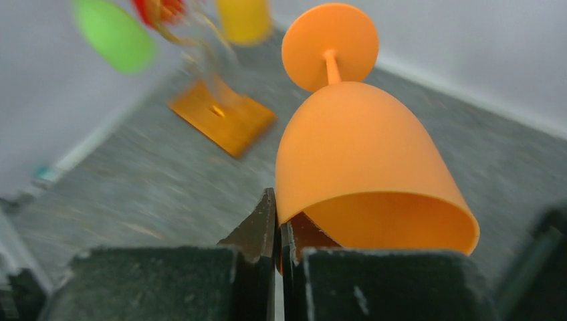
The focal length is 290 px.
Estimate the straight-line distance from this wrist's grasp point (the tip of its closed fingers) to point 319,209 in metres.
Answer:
0.023

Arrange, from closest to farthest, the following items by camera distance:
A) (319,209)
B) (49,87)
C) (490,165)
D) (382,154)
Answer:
(382,154)
(319,209)
(490,165)
(49,87)

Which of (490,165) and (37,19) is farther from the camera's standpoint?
(37,19)

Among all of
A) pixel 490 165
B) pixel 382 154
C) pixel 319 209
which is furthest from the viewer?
pixel 490 165

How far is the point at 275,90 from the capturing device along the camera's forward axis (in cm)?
60.4

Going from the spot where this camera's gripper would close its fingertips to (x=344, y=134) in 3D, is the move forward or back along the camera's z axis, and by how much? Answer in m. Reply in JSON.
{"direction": "back", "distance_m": 0.042}

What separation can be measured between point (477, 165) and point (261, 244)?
1.689ft

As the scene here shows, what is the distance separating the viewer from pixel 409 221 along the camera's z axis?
13.4cm

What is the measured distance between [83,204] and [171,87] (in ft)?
0.970

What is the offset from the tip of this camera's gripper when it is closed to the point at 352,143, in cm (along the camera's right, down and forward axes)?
(2.6, -2.3, -4.7)

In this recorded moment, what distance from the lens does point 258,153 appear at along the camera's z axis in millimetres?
536

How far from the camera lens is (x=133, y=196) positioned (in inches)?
20.70

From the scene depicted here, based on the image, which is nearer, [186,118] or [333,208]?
[333,208]

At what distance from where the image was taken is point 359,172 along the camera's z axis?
0.092 meters

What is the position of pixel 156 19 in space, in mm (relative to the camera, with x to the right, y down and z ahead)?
(-186, -210, 426)

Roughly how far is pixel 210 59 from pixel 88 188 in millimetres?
339

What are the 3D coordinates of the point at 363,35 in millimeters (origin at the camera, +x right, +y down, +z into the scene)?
(60, -93, 212)

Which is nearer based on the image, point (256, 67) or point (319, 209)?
point (319, 209)

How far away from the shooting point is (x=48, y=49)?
0.550 metres

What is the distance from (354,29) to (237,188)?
0.356m

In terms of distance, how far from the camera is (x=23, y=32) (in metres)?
0.511

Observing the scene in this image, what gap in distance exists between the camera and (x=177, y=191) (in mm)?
519

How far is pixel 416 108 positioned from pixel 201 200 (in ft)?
1.411

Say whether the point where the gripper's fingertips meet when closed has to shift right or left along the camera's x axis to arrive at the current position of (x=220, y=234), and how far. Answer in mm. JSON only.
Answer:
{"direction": "left", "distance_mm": 99}

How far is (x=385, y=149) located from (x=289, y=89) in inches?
20.59

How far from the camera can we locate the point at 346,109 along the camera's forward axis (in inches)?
4.67

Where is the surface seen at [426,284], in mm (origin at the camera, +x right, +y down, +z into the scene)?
(16, 14, 31)
